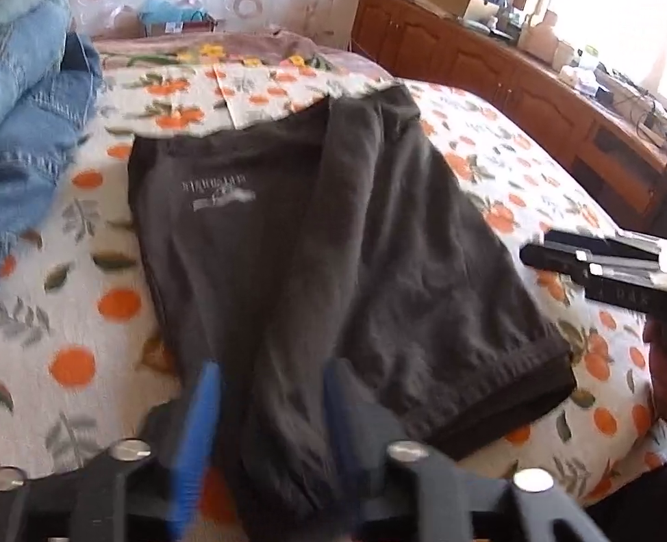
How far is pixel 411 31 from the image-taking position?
1.780 meters

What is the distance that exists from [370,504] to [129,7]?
2.109 metres

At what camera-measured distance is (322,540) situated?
12.5cm

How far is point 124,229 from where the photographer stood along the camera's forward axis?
0.689ft

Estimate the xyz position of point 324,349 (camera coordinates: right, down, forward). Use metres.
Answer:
(-0.004, 0.033, 0.177)

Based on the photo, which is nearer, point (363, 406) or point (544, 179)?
point (363, 406)

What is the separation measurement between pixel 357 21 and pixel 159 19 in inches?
43.04

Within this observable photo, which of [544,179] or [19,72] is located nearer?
[19,72]

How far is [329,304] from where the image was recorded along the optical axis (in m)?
0.188

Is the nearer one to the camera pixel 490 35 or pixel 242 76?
pixel 242 76

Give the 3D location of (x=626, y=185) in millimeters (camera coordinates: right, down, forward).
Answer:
(996, -273, 1143)

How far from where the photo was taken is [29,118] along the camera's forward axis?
195 mm

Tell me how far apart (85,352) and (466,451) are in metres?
0.171

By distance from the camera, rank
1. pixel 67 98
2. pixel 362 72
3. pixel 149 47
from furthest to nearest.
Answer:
pixel 362 72 → pixel 149 47 → pixel 67 98

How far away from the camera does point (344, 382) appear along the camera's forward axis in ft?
0.344

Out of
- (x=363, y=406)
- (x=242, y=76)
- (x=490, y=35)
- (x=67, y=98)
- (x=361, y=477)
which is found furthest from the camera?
(x=490, y=35)

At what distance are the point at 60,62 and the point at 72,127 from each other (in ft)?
0.262

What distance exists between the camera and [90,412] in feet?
0.453

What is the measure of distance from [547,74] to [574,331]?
145.1cm

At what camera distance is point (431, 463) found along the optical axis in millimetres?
75

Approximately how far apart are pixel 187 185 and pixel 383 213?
0.119 meters

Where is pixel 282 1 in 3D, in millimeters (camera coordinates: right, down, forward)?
(-210, -1358, 1809)

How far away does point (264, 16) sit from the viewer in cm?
183.1
